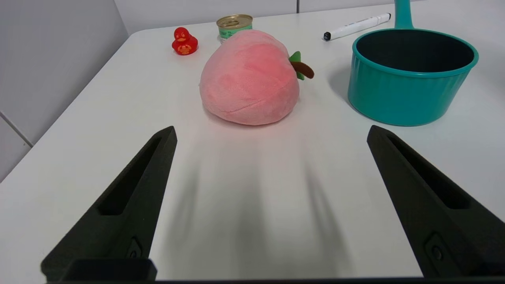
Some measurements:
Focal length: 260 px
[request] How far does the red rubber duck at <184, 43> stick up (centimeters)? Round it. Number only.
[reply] 4
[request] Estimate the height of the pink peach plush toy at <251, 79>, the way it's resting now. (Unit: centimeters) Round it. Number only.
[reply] 8
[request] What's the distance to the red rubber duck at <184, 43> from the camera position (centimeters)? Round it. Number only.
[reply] 44
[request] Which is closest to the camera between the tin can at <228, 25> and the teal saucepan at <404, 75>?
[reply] teal saucepan
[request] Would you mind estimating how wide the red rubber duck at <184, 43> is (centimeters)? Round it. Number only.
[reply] 4
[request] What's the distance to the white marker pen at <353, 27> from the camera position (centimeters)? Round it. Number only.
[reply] 45
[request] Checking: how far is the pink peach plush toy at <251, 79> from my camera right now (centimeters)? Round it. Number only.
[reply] 23
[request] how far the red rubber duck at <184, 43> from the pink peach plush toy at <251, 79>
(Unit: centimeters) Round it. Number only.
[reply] 26
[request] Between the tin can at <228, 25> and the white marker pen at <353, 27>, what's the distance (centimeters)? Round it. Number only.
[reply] 22
